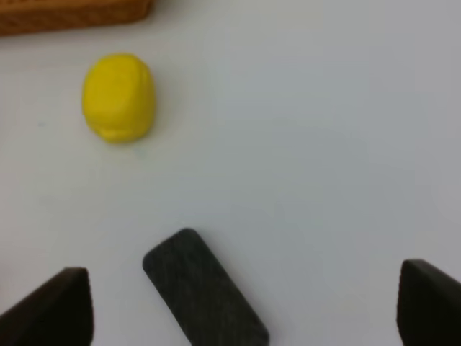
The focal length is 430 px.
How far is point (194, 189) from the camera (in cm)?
37.3
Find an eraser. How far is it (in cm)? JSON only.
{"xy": [205, 290], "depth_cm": 32.0}
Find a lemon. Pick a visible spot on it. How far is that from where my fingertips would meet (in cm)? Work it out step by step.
Where the fingertips would meet: pixel (245, 287), depth ~ 12.0 cm
Lemon: pixel (119, 96), depth ~ 35.0 cm
Ahead = object depth - fingertip depth = 35.0 - 12.0 = 23.0 cm
Right of the fingertips ~ -9.3 cm
Down from the fingertips ~ -9.5 cm
Straight-line distance = sqrt(ahead**2 + right**2 + down**2) = sqrt(23.0**2 + (-9.3)**2 + (-9.5)**2) = 26.6 cm
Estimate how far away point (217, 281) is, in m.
0.322
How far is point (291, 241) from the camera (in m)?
0.350
